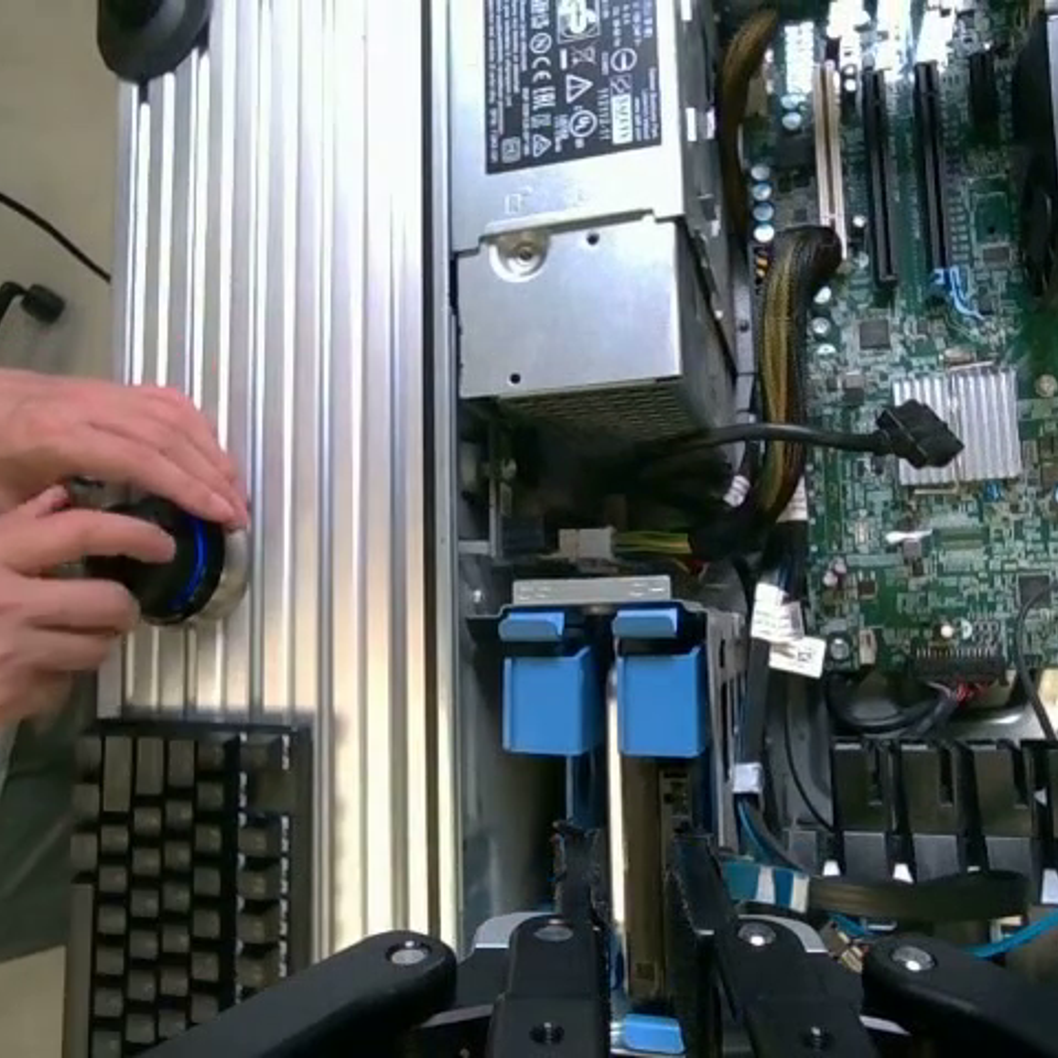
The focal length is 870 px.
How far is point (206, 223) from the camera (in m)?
0.487
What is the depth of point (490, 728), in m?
0.260
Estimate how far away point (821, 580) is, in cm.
35.3
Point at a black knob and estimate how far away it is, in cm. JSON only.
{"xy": [175, 589], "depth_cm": 42.5}
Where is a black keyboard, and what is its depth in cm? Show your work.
Pixel: (195, 827)
Endpoints: (74, 890), (310, 898)
Span in pixels = √((310 - 74)² + (898 - 890)²) = 236 px
Physical span ≈ 12.1 cm
Distance = focal length × physical span / span in pixels = 870 × 12.1 / 236 = 44.6 cm
